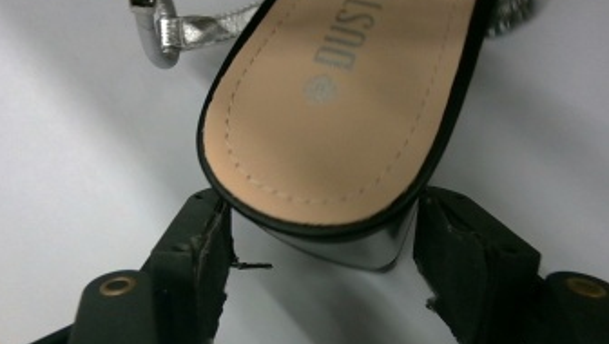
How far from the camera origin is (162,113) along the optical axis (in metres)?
0.149

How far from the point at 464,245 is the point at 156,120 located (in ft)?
0.385

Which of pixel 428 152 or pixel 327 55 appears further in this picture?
pixel 327 55

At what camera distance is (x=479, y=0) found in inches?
4.23

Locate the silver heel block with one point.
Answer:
[350,245]

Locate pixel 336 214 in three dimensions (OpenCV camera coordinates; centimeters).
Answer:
(0.7, 1.0, 8.8)

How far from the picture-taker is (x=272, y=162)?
9.4 centimetres

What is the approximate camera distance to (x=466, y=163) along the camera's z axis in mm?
131

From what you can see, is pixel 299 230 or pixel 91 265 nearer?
pixel 299 230

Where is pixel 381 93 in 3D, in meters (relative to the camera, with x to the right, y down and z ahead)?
(0.019, -0.019, 0.099)

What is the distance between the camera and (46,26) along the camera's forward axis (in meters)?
0.171

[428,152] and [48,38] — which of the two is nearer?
[428,152]

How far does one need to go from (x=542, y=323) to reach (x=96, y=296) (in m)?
0.073

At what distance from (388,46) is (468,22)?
0.84 inches

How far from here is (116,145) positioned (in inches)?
5.75

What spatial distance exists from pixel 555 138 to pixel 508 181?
0.022 m

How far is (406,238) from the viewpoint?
123mm

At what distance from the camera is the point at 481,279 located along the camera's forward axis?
0.071 metres
